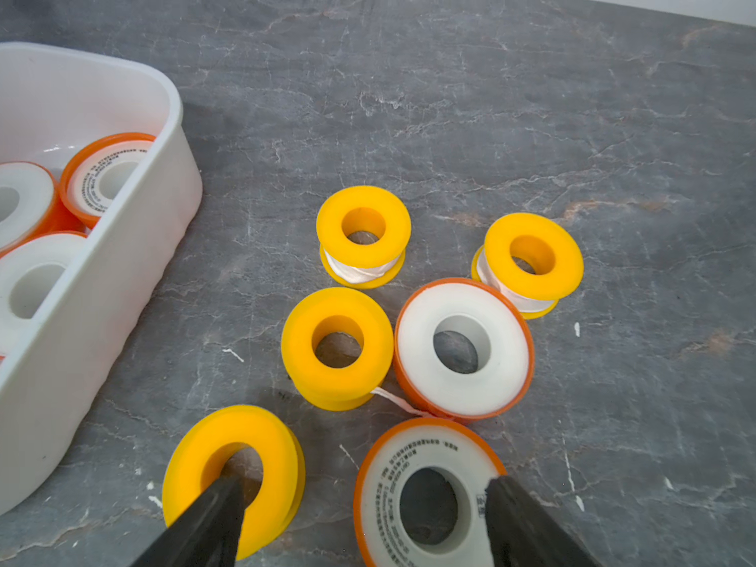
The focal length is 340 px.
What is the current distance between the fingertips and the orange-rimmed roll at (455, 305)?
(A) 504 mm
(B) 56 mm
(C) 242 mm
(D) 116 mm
(D)
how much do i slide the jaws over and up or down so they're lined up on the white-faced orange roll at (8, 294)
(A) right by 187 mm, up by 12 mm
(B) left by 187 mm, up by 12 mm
(B)
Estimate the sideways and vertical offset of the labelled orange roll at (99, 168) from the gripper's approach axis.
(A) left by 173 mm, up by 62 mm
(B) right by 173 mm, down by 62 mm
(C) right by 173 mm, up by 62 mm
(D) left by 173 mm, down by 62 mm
(A)
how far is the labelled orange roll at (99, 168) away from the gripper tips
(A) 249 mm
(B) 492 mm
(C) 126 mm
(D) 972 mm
(A)
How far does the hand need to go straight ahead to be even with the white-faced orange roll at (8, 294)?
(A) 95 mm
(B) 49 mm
(A)
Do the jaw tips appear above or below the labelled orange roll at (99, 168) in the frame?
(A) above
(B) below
(B)
